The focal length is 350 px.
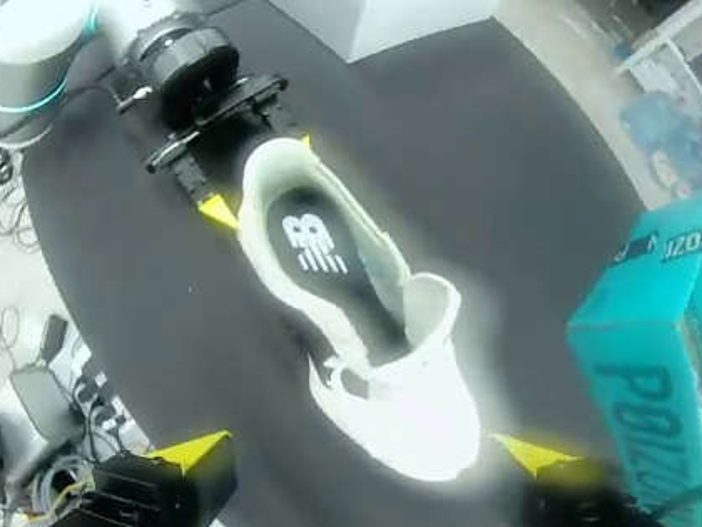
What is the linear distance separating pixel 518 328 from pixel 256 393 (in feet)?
0.872

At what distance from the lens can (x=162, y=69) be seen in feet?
0.663

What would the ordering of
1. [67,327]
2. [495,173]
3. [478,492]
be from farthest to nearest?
[67,327], [495,173], [478,492]

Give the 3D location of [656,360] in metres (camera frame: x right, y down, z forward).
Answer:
(0.282, 0.078, 0.226)

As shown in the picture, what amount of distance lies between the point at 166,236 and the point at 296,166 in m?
0.150

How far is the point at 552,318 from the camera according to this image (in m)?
0.343

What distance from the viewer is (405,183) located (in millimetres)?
344

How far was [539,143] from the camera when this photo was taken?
392 mm

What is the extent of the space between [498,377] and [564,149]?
1.043 feet

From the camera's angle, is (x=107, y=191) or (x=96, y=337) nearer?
(x=96, y=337)

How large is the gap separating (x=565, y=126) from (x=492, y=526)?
0.527m

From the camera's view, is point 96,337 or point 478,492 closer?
point 96,337

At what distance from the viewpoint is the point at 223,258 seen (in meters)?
0.300

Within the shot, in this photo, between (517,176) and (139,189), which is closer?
(139,189)

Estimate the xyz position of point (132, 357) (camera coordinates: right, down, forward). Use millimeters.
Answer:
(-199, 77, 268)

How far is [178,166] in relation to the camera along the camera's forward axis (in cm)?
27.0

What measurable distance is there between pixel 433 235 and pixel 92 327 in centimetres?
34.2

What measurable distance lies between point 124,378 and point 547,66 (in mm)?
689

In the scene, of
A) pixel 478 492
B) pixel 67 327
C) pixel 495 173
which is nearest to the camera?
pixel 478 492

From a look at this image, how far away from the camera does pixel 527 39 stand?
1.461 ft

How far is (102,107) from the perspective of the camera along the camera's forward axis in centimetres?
31.1

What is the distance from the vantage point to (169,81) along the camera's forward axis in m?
0.204

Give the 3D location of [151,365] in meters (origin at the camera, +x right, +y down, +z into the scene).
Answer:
(-0.180, 0.085, 0.270)
